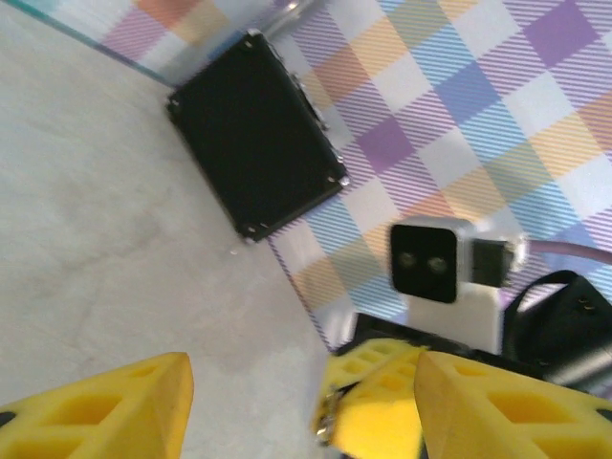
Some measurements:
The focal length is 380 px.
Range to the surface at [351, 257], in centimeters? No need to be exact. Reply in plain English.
Around 78 centimetres.
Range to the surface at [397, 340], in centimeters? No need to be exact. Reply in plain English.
Around 19 centimetres.
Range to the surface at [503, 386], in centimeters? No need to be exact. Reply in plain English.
Around 7 centimetres.
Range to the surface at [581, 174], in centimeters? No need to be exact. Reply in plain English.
Around 66 centimetres.
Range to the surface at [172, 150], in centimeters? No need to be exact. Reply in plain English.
Around 61 centimetres.
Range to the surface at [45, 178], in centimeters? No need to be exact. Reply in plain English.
Around 35 centimetres.
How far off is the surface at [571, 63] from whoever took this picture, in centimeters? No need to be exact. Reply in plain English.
It's about 65 centimetres away.
